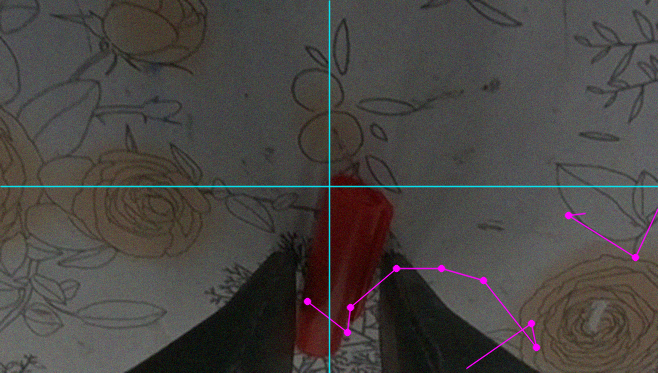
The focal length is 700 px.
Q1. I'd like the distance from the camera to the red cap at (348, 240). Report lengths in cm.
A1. 14.1

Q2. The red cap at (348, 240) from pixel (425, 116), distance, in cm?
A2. 2.9

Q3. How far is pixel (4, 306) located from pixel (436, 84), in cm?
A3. 11.0

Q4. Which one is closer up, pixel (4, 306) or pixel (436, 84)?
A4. pixel (436, 84)

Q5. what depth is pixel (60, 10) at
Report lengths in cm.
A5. 12.6

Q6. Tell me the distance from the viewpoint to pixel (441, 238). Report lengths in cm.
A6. 14.8

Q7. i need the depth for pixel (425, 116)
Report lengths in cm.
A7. 13.5

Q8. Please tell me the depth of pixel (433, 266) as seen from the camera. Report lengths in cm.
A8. 15.2

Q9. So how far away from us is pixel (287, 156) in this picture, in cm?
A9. 14.0

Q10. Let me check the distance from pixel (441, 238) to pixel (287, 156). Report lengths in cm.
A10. 3.7

